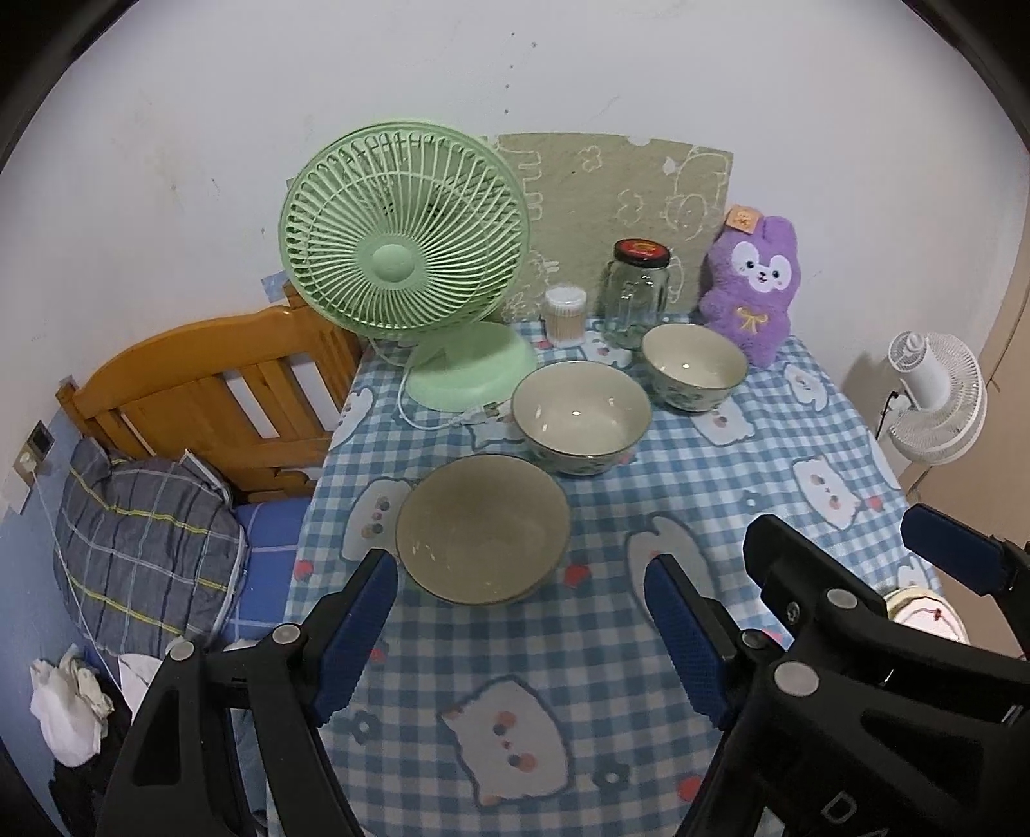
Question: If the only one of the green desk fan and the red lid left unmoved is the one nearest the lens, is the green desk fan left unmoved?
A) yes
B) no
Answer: A)

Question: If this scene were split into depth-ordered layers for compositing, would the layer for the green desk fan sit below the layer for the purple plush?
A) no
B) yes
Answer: A)

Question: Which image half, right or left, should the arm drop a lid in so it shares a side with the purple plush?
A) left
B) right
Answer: B)

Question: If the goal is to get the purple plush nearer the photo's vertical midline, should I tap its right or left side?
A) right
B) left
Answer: A)

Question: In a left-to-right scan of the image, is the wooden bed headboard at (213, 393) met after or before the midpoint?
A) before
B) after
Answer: A)

